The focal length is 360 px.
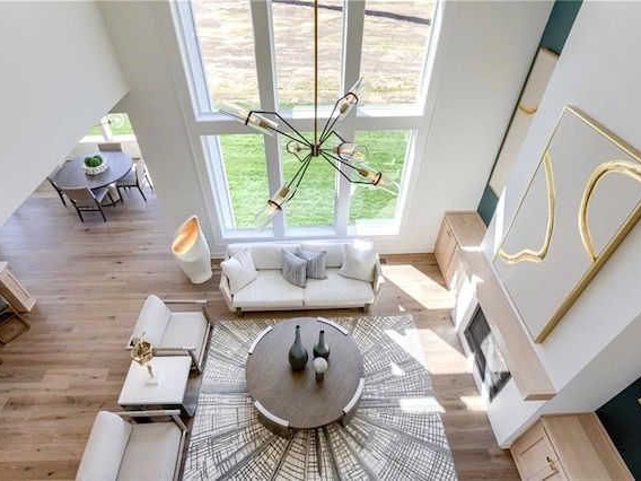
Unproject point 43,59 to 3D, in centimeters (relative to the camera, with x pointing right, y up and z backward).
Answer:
(-220, 144, -277)

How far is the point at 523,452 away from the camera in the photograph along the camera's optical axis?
3468mm

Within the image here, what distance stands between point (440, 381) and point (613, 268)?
2475 mm

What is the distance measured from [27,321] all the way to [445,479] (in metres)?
5.53

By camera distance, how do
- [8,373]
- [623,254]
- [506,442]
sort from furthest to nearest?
[8,373] > [506,442] > [623,254]

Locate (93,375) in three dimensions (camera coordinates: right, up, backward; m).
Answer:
(-2.76, -1.64, -4.26)

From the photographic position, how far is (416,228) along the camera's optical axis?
5.51 meters

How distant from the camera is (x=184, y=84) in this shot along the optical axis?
3.91 m

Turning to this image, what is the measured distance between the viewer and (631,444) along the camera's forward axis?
9.19 feet

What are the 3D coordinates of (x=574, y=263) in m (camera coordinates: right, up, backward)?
(1.80, -0.16, -2.59)

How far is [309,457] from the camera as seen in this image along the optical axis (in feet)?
11.9

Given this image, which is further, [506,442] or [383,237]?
[383,237]

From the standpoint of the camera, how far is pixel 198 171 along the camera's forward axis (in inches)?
184

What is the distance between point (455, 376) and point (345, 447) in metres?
1.56

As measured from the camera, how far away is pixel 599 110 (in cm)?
245

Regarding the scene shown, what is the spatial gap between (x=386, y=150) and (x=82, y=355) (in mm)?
4733

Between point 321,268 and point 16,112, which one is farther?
point 321,268

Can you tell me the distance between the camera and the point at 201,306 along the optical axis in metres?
4.75

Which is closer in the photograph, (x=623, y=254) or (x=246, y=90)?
(x=623, y=254)

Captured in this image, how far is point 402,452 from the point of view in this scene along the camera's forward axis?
369 cm

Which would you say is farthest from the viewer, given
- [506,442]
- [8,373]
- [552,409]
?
[8,373]

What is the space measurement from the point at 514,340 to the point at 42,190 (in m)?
8.33

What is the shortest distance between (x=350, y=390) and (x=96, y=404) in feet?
9.54
